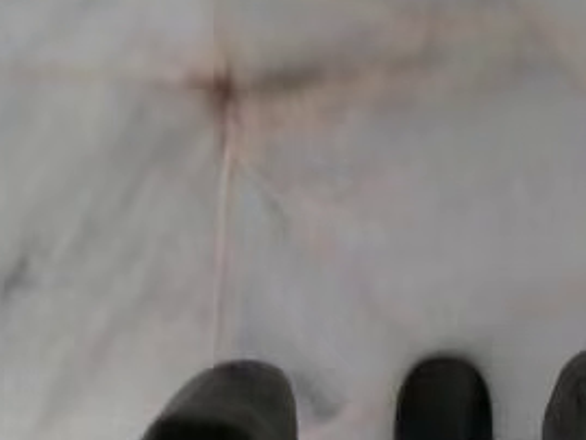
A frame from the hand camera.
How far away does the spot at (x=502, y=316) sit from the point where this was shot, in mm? approx. 662mm
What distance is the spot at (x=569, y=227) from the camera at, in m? approx. 0.665m
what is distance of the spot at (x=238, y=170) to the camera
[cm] approx. 70.8cm
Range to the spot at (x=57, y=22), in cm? approx. 74.7cm
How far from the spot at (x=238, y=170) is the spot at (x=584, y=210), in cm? approx. 26.6cm
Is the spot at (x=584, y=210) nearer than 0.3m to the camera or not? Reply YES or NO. NO
